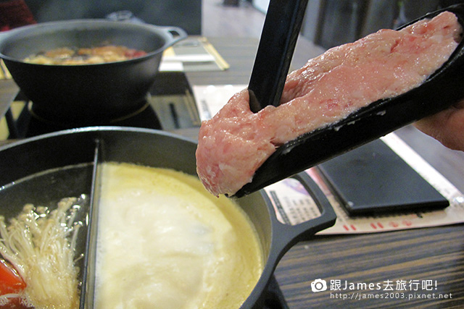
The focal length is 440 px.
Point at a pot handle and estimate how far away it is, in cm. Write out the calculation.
Position in the image: (309, 226)
Opposite edges: (281, 253), (322, 191)
Span in the image = √((322 − 281)² + (253 − 191)²) = 74 px
Actual span ≈ 5.0 cm
Distance from the camera = focal length × actual span / span in the image = 440 × 5.0 / 74 = 29.7 cm
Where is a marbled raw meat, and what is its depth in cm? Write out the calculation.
Position in the image: (320, 96)
Opposite edges: (196, 163), (457, 22)
Span in the image = √((457 − 196)² + (163 − 22)²) = 297 px
Actual span ≈ 17.3 cm
Distance from the camera = focal length × actual span / span in the image = 440 × 17.3 / 297 = 25.6 cm
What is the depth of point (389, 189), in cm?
39.6
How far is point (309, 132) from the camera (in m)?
0.243
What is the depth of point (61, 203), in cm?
38.7
